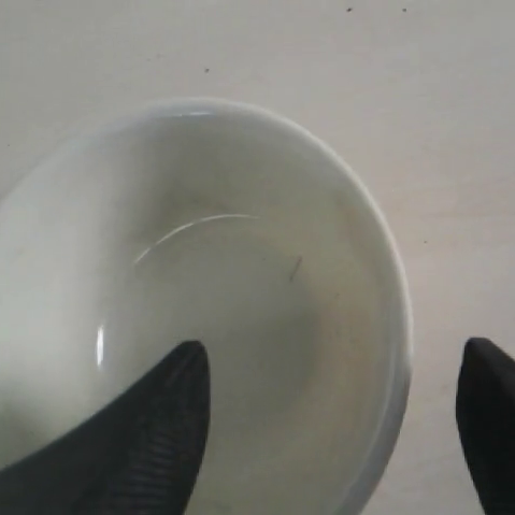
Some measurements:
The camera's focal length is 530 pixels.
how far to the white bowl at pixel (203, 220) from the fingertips 8.0cm.
